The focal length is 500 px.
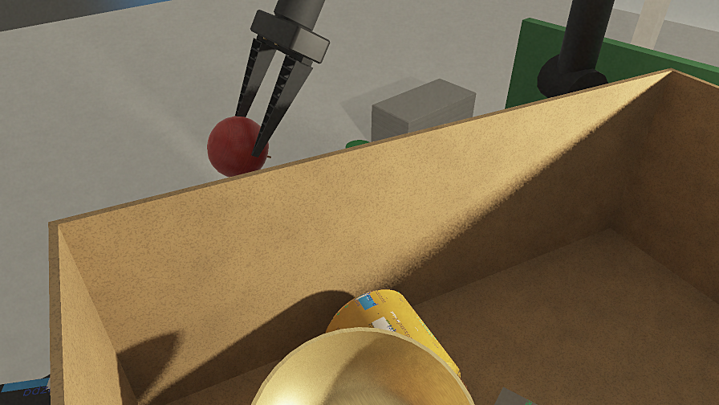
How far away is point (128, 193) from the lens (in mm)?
2113

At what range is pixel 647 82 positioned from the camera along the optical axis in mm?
526

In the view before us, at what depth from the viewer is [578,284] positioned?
22.82 inches

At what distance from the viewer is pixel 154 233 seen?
0.354 m

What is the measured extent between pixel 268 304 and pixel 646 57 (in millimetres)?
590

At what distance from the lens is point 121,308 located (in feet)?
1.232

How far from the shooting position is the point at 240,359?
1.537 ft

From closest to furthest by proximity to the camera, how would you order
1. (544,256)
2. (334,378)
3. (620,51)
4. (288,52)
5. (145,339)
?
(334,378) → (145,339) → (288,52) → (544,256) → (620,51)

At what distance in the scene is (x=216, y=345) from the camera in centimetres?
44.4

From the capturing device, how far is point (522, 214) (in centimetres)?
55.2

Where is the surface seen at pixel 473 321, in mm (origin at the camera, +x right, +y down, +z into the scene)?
(122, 127, 535)

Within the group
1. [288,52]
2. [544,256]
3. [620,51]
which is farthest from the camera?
[620,51]

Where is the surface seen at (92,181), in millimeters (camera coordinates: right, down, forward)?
(-1163, -93, 2183)

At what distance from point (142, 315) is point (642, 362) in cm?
46.6

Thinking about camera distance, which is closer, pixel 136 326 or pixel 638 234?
pixel 136 326

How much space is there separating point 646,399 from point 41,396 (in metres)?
0.485

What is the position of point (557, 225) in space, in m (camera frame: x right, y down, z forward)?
(0.236, 0.027, 0.599)

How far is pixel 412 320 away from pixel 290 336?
127mm

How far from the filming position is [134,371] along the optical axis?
416 millimetres

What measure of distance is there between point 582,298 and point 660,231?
0.136 m

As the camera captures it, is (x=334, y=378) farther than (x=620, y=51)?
No

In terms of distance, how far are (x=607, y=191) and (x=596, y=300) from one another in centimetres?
13.8
